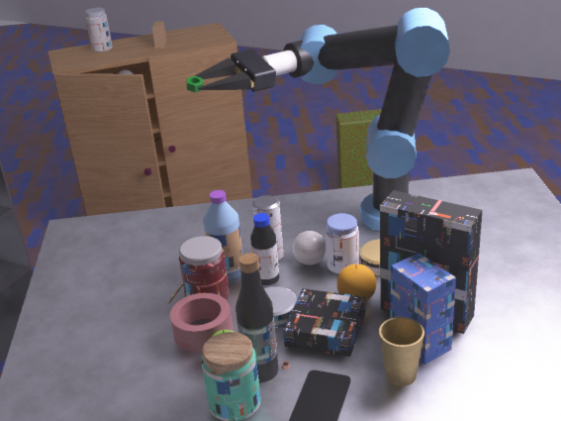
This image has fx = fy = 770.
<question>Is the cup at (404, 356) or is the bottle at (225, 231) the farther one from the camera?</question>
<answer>The bottle.</answer>
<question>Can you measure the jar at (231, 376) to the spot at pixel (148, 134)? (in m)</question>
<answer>1.63 meters.</answer>
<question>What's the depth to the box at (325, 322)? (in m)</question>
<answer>1.33 meters.</answer>
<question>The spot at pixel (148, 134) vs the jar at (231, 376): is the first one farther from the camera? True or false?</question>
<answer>True.</answer>
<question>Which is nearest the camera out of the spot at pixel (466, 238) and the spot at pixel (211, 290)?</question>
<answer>The spot at pixel (466, 238).</answer>
